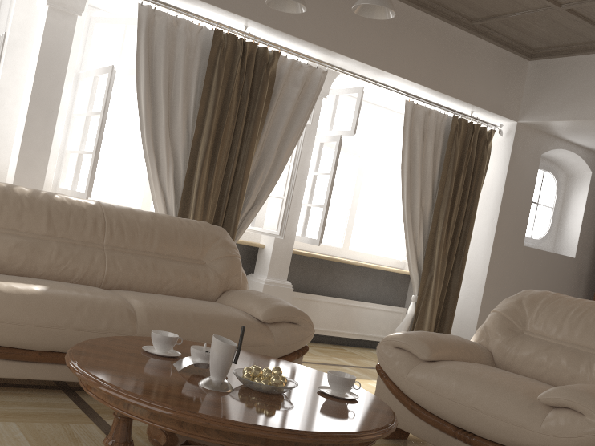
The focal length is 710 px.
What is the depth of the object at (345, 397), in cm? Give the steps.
Edge pixels: (317, 390), (357, 399)
Actual span ≈ 14.5 cm
Span in the image = √((357 − 317)² + (399 − 390)²) = 41 px
Distance from the camera = focal length × actual span ÷ span in the image = 710 × 14.5 ÷ 41 = 251.1 cm
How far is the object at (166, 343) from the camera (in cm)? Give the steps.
Edge pixels: (151, 341), (182, 341)
Actual span ≈ 11.4 cm
Span in the image = 182 − 151 = 31 px
Distance from the camera = focal length × actual span ÷ span in the image = 710 × 11.4 ÷ 31 = 261.1 cm
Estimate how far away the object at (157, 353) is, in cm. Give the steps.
Edge pixels: (142, 349), (181, 354)
Actual span ≈ 14.8 cm
Span in the image = √((181 − 142)² + (354 − 349)²) = 39 px
Distance from the camera = focal length × actual span ÷ span in the image = 710 × 14.8 ÷ 39 = 269.4 cm
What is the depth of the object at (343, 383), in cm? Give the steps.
Edge pixels: (328, 381), (356, 381)
Actual span ≈ 10.3 cm
Span in the image = 356 − 328 = 28 px
Distance from the camera = focal length × actual span ÷ span in the image = 710 × 10.3 ÷ 28 = 261.2 cm
